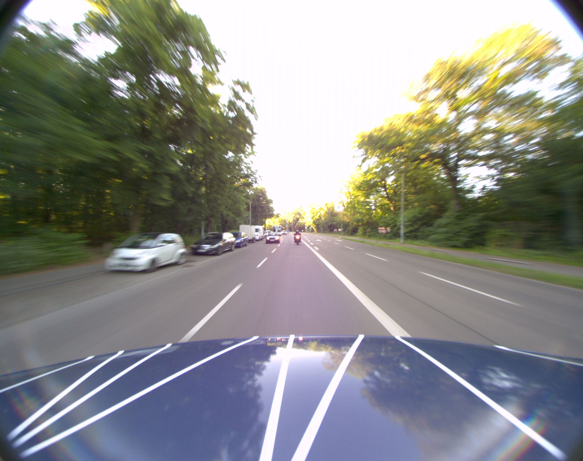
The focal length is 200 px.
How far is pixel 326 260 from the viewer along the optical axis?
11.3 metres

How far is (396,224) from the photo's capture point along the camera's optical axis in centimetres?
2547

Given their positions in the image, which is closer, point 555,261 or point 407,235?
point 555,261

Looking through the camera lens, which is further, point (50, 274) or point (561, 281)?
point (50, 274)

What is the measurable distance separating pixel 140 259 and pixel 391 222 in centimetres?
2630

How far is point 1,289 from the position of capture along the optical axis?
6007mm

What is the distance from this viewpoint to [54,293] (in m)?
5.79

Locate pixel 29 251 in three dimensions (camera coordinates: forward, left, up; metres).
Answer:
(7.78, 10.01, -0.70)

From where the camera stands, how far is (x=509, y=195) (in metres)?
10.1

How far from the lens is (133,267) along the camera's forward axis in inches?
295

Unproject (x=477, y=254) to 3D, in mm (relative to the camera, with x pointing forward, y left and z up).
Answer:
(13181, -11921, -1392)

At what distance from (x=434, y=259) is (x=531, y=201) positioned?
4.52m

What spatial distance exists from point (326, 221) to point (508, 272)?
60179mm

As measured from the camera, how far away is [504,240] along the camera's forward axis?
12.9 meters

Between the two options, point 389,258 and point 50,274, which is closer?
point 50,274

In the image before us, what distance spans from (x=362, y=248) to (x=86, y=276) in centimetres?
1731

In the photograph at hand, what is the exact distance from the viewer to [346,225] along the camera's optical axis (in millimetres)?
50433

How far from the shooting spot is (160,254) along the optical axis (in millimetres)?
8409

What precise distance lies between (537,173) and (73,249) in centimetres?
2089

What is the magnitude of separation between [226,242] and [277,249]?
4.65 meters

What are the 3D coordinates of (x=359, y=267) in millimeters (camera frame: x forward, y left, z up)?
(9140, -2983, -1555)

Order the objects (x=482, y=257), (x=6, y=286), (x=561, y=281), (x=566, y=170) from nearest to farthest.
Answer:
1. (x=6, y=286)
2. (x=561, y=281)
3. (x=566, y=170)
4. (x=482, y=257)

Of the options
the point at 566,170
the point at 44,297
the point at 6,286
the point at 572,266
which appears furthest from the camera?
the point at 572,266
